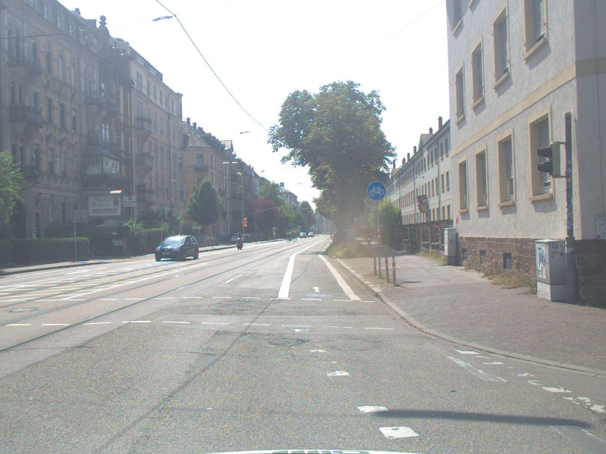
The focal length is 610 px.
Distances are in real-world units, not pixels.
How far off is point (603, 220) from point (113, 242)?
39.3m

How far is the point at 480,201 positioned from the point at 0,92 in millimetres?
33322

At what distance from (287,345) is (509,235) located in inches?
341

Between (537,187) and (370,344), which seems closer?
(370,344)

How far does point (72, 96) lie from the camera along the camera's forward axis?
50371mm

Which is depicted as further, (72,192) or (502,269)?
(72,192)

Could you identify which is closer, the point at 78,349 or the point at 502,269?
the point at 78,349

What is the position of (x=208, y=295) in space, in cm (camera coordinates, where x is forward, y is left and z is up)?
(1511, 235, -162)

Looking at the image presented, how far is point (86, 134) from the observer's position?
5260 centimetres

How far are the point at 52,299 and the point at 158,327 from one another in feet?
21.1

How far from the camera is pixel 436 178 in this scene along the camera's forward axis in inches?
2542

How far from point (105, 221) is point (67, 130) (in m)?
9.13

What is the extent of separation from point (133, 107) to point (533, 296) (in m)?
59.5

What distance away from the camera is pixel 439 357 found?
7793 mm

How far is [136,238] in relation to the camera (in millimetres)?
46890

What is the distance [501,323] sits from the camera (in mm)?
10010

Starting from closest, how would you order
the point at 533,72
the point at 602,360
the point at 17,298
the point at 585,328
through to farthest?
the point at 602,360 < the point at 585,328 < the point at 533,72 < the point at 17,298

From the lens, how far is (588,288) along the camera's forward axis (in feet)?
35.7

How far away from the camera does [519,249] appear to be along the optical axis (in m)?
14.8

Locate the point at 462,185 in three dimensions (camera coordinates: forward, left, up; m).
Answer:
(21.66, -5.61, 1.39)

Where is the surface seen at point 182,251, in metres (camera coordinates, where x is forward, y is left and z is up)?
(36.50, 7.23, -1.37)

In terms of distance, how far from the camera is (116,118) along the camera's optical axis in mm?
60656

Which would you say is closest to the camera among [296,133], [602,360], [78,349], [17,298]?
[602,360]
